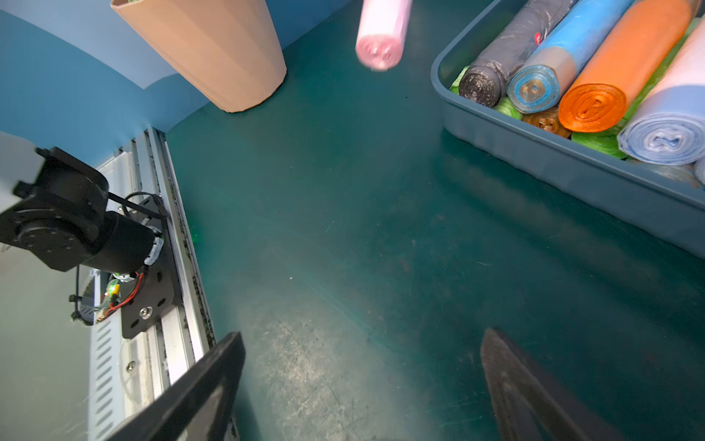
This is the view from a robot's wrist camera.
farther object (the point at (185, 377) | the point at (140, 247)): The point at (140, 247)
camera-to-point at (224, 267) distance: 30.5 cm
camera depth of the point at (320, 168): 34.2 cm
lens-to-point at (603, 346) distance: 18.0 cm
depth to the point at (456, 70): 28.6 cm
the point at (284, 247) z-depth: 29.5 cm
